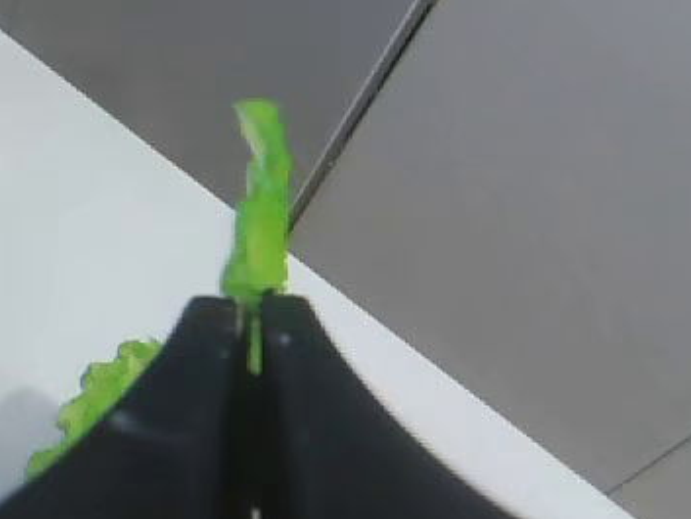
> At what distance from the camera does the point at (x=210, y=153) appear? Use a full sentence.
From the viewpoint of this photo, the point at (x=210, y=153) is 0.900 m away.
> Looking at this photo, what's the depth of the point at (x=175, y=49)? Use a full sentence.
Looking through the camera, the point at (x=175, y=49) is about 0.862 m away.
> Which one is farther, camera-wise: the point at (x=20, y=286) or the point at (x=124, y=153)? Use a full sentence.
Of the pair the point at (x=20, y=286) and the point at (x=124, y=153), the one farther out is the point at (x=124, y=153).
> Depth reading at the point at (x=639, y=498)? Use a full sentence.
The camera sees the point at (x=639, y=498) at a depth of 0.904 m.
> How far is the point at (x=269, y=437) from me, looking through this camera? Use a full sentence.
The point at (x=269, y=437) has a depth from the camera of 0.099 m.
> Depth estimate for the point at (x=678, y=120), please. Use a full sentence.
Judging by eye, the point at (x=678, y=120) is 0.673 m from the camera.
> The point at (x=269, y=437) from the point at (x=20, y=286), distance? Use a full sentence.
The straight-line distance between the point at (x=269, y=437) and the point at (x=20, y=286) is 0.332 m.
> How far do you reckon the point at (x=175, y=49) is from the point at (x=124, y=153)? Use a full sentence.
The distance of the point at (x=175, y=49) from the point at (x=124, y=153) is about 0.417 m.
